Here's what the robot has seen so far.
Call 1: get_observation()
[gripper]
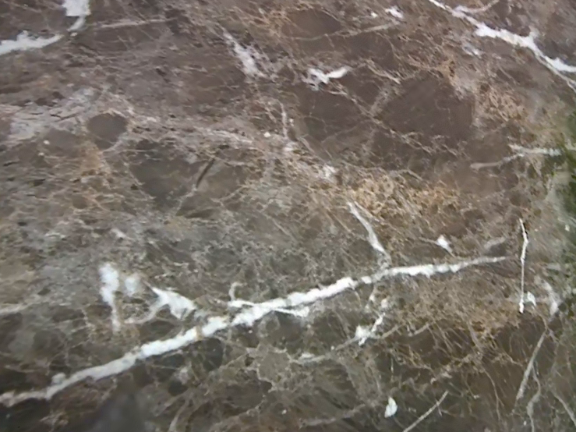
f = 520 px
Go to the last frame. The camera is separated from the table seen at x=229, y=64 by 12 in.
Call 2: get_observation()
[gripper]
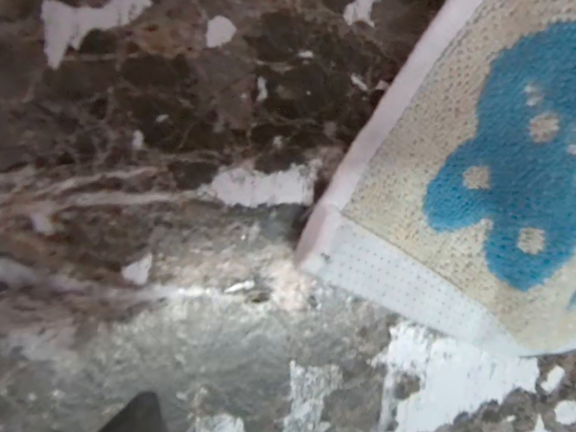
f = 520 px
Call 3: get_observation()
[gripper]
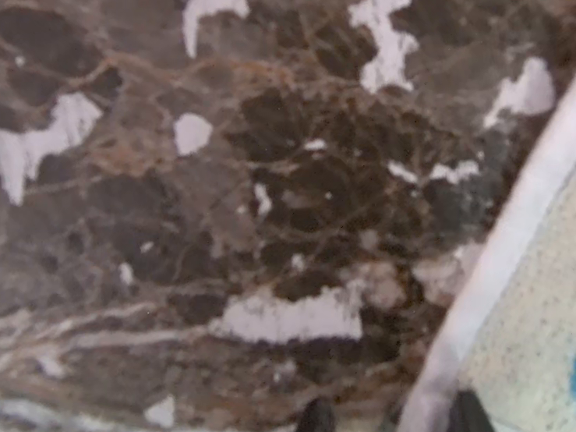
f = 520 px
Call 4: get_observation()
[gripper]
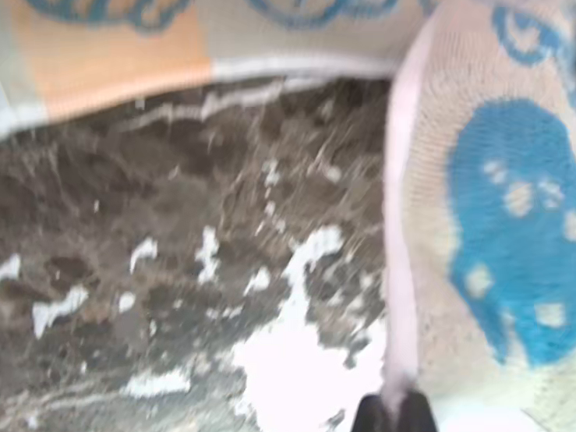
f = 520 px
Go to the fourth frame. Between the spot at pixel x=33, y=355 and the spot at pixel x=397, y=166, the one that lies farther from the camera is the spot at pixel x=33, y=355.
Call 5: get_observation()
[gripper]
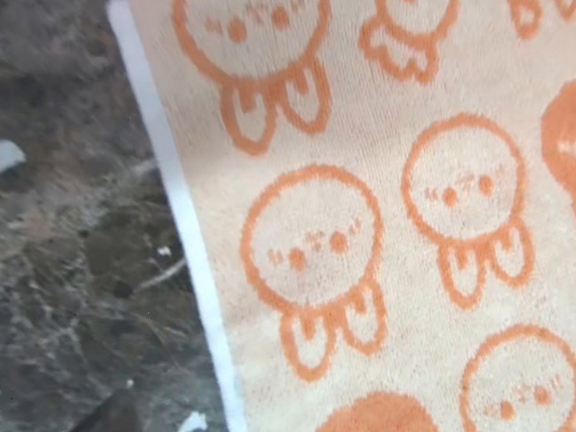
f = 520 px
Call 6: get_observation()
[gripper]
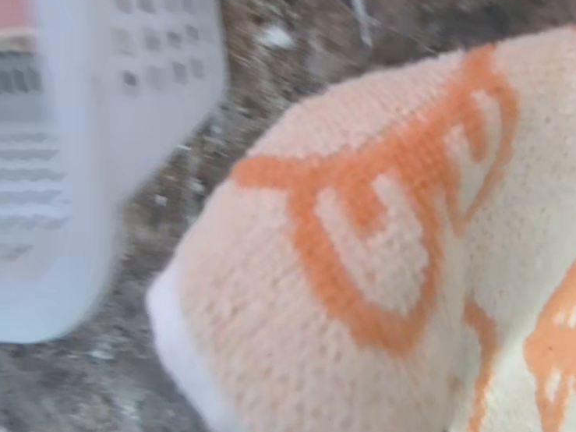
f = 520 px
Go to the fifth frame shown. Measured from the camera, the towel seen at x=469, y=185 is 7 in away.
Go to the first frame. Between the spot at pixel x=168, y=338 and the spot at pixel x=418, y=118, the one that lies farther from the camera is the spot at pixel x=418, y=118.
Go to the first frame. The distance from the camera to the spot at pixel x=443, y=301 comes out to 12 in.
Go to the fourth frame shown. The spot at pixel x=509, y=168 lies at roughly 4 in from the camera.
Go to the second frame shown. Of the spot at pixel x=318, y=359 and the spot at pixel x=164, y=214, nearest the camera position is the spot at pixel x=164, y=214.
